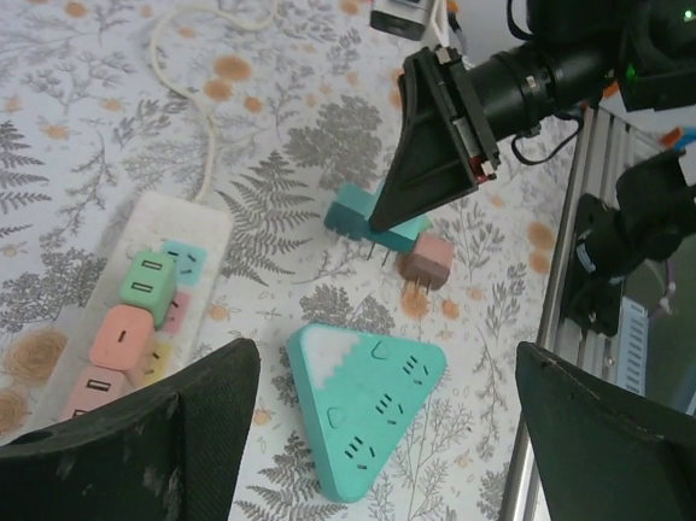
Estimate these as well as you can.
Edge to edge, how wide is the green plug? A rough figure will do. 37 mm
